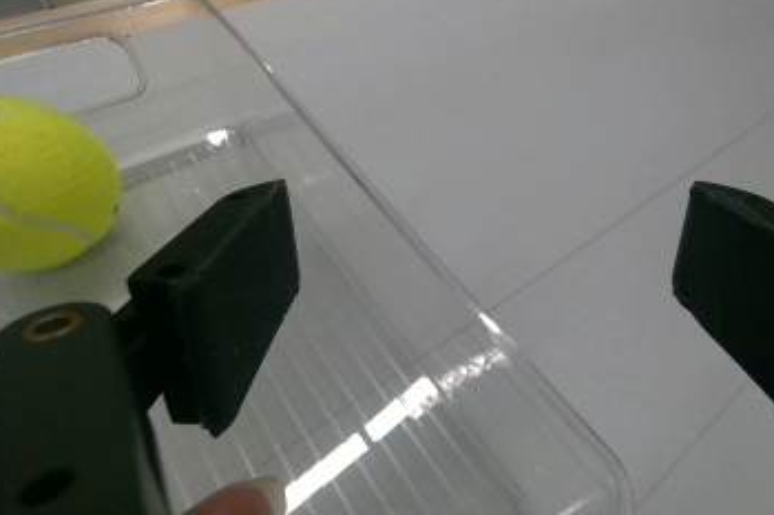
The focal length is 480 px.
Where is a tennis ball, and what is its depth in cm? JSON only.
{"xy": [54, 177], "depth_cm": 17.0}
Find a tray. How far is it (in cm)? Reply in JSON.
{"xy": [405, 421], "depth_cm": 18.0}
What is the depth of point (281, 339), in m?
0.194
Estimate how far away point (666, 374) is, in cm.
20.2
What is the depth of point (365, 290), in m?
0.212
